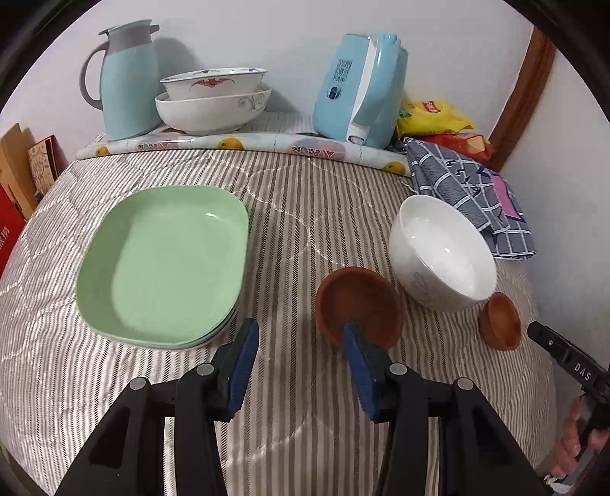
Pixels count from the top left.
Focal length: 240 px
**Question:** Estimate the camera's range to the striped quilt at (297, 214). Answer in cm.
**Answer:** Approx. 24.6 centimetres.

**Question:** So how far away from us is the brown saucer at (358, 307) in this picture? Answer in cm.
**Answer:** Approx. 18.3 centimetres.

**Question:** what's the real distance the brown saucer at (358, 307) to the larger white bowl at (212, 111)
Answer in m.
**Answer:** Approx. 0.297 metres.

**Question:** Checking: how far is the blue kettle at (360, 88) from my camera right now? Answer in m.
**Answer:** Approx. 0.256 metres.

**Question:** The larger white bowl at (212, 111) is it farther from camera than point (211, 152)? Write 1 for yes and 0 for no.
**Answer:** 0

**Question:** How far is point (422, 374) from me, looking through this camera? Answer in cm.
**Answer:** Approx. 16.9 centimetres.

